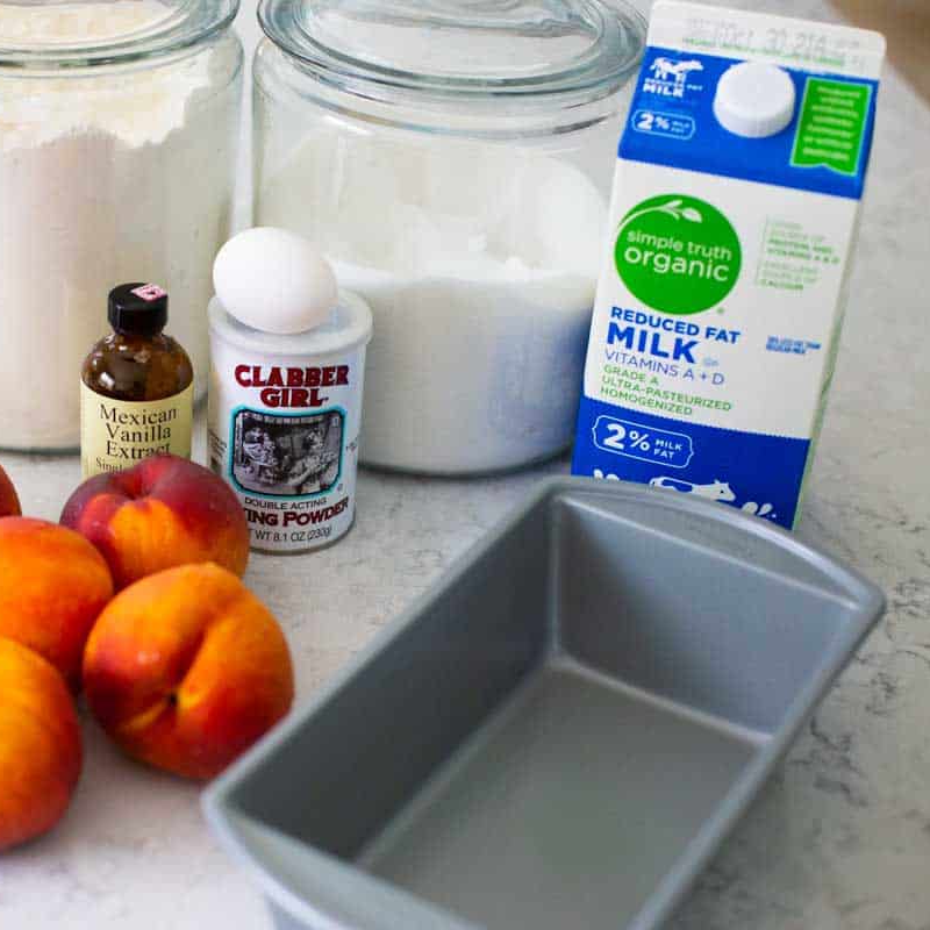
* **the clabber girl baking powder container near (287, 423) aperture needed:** 6.4 cm.
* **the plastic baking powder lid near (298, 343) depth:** 100.1 cm.
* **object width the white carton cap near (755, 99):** 3.1 cm.
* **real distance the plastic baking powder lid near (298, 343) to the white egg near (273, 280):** 2.9 cm.
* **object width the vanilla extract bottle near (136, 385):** 4.6 cm.
